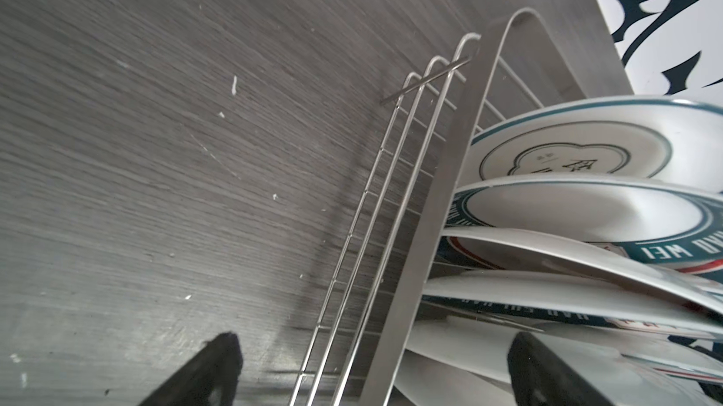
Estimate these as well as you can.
the plate at 695,144 L/R of the jaws ... Right
range to the plate at 695,144 ... 14.5 centimetres
wrist frame vert delta from the tool axis to the plate at 695,144 ... Up: 3.9 centimetres
